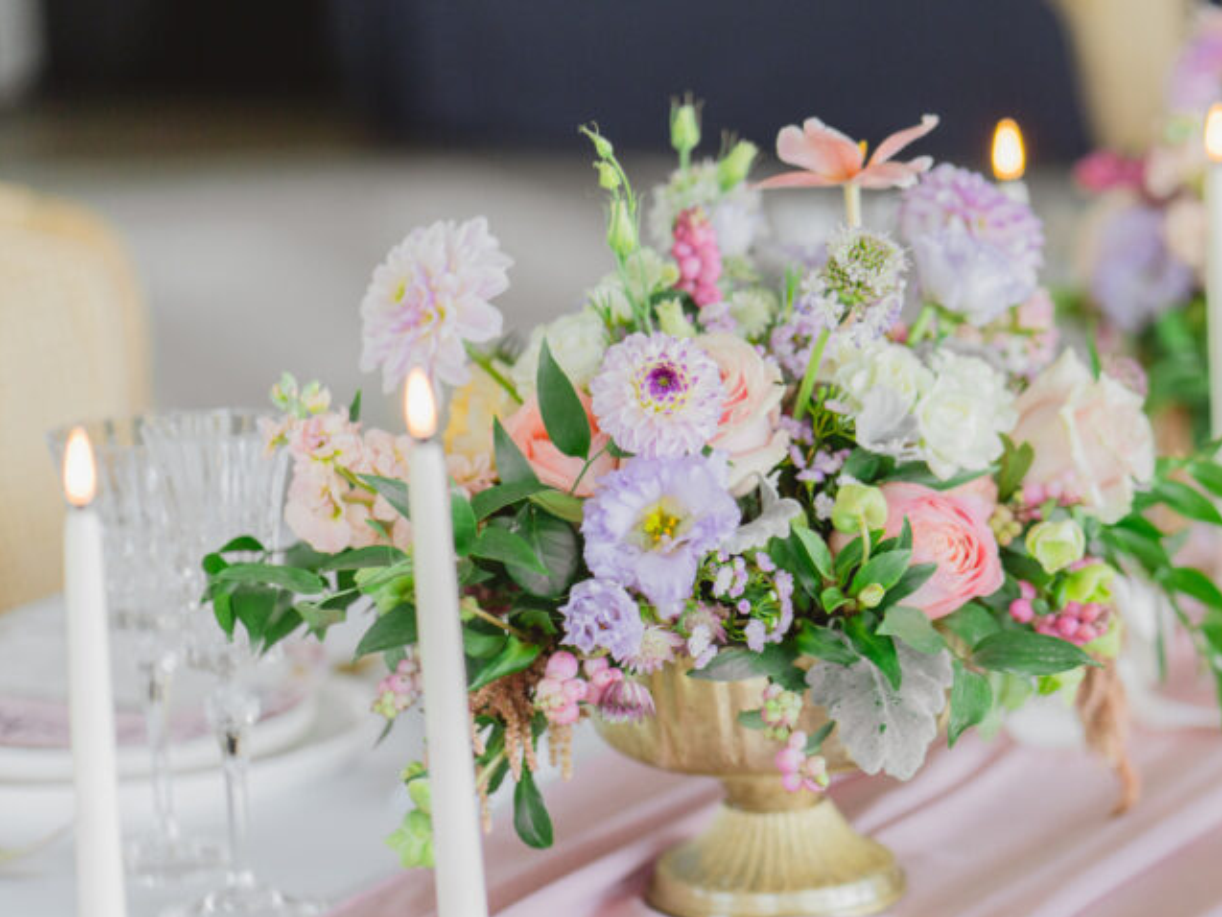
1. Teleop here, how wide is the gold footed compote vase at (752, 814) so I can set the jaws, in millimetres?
The span of the gold footed compote vase at (752, 814) from edge to edge is 129 mm.
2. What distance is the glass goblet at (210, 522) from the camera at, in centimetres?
The glass goblet at (210, 522) lies at roughly 145.6 cm from the camera.
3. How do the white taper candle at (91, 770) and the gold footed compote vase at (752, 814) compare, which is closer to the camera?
Between the white taper candle at (91, 770) and the gold footed compote vase at (752, 814), the one closer to the camera is the white taper candle.
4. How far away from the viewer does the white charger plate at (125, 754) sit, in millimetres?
In this image, the depth of the white charger plate at (125, 754) is roughly 1623 mm.
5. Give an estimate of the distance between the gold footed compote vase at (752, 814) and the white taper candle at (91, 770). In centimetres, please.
The estimated distance from the white taper candle at (91, 770) to the gold footed compote vase at (752, 814) is 39.7 cm.
